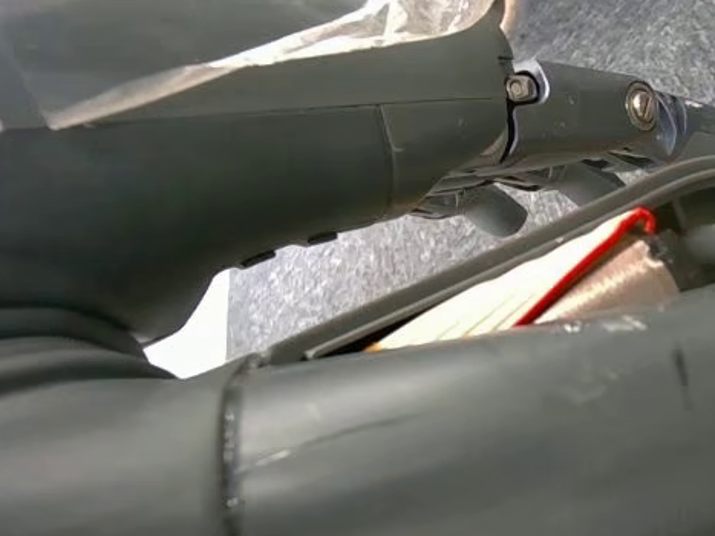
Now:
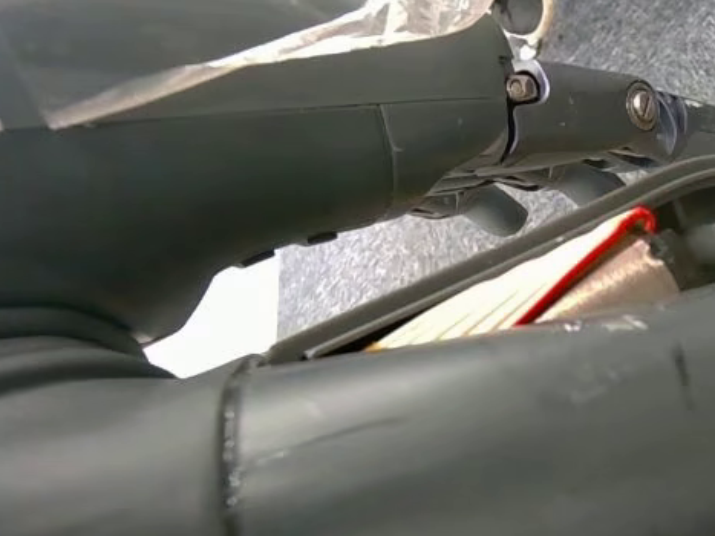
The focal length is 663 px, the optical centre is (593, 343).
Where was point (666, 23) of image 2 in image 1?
[626, 30]
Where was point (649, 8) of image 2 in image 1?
[610, 14]
